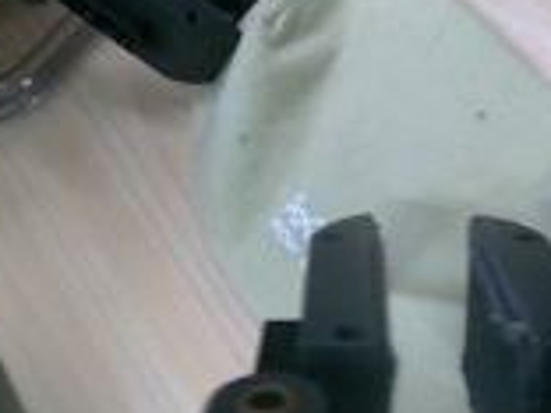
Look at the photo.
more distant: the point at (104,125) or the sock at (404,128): The point at (104,125)
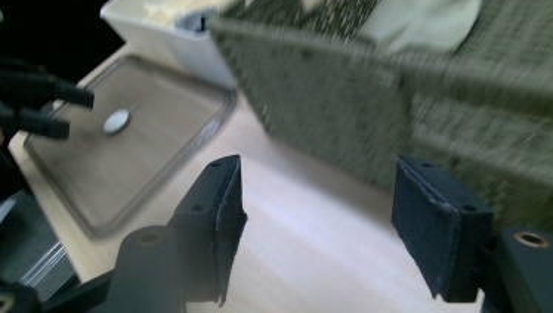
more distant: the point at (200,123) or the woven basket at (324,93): The point at (200,123)
